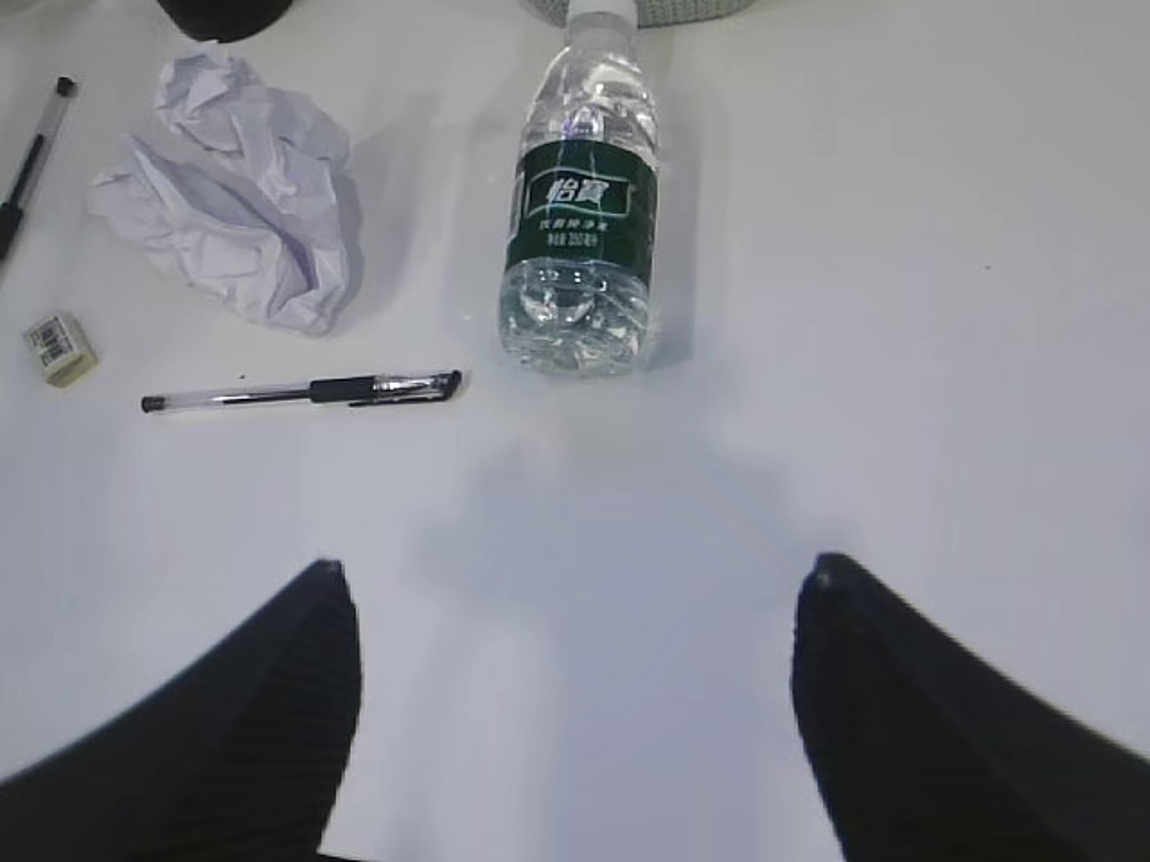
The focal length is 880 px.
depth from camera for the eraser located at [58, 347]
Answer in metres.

roughly 0.425 m

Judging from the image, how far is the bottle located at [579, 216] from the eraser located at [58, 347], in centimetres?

roughly 26.7 cm

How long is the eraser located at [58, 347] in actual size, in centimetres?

roughly 3.6 cm

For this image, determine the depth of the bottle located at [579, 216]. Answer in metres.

roughly 0.340 m

